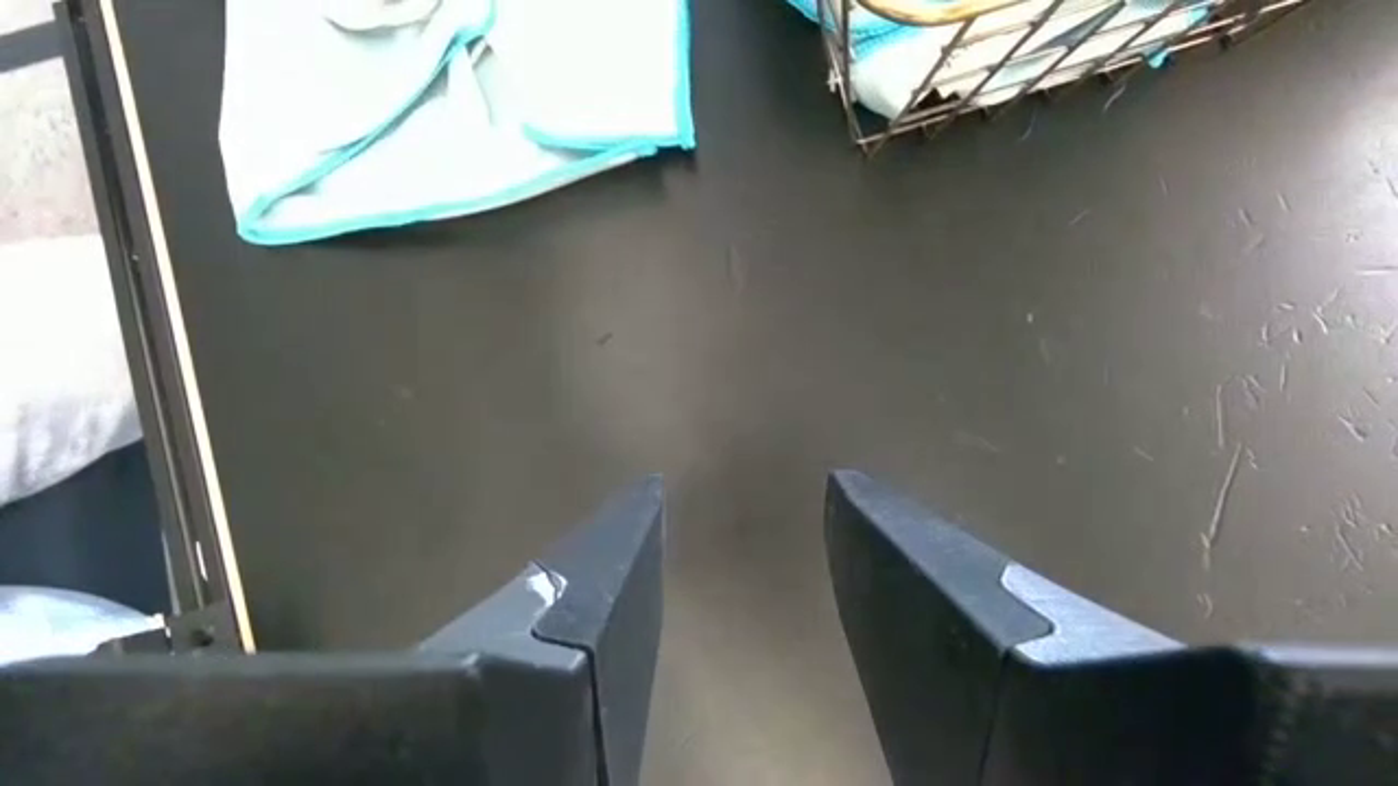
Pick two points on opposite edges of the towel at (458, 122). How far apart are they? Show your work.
True size ≈ 19.5 cm
Opposite edges: (221, 122), (691, 122)
Apparent size = 691 - 221 = 470 px
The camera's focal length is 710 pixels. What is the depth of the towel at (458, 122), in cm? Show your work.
Depth = focal length × true size / apparent size = 710 × 19.5 / 470 = 29.5 cm
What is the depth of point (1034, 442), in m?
0.268
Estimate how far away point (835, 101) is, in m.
0.287
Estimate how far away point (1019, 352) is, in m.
0.272
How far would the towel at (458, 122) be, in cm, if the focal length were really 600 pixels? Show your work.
Depth = focal length × true size / apparent size = 600 × 19.5 / 470 = 24.9 cm
